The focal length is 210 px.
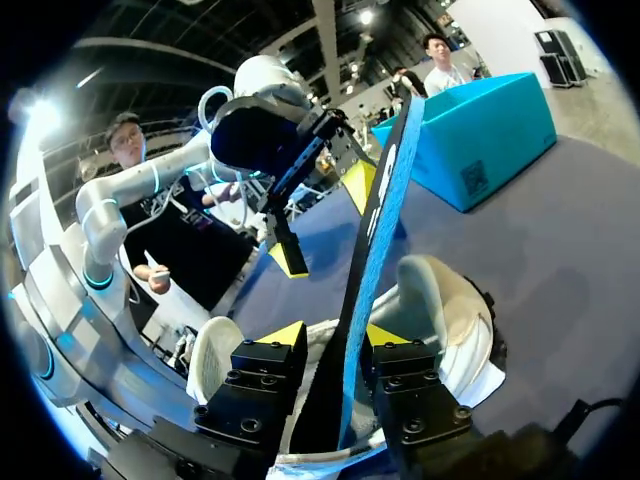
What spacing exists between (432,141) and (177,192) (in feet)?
3.00

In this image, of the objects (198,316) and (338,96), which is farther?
(338,96)

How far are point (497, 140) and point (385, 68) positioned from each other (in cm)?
747.2

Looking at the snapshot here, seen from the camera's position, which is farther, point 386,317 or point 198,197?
point 198,197

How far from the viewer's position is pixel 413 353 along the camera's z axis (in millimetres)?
76

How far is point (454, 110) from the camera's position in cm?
19.2

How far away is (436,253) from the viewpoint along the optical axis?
9.84 inches

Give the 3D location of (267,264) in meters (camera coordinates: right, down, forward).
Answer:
(-0.224, 0.062, 0.684)

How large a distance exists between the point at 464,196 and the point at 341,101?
293.34 inches

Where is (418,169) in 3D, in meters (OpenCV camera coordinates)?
(0.161, -0.146, 0.360)

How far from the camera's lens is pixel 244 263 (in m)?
0.87

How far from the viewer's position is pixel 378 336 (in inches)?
3.77

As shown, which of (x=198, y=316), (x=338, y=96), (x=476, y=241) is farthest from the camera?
(x=338, y=96)

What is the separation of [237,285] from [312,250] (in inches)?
17.77

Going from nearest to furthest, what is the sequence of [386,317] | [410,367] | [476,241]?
1. [410,367]
2. [386,317]
3. [476,241]

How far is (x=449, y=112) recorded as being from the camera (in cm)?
19.4

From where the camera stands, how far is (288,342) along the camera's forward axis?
91mm

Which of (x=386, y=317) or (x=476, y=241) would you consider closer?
(x=386, y=317)

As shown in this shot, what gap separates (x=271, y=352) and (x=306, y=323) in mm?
245

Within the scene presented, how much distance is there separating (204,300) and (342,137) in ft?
2.83

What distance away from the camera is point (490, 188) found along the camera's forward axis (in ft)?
0.79

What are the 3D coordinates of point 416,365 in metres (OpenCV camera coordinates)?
(0.033, 0.049, 0.071)

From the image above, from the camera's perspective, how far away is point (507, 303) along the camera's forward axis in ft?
0.45
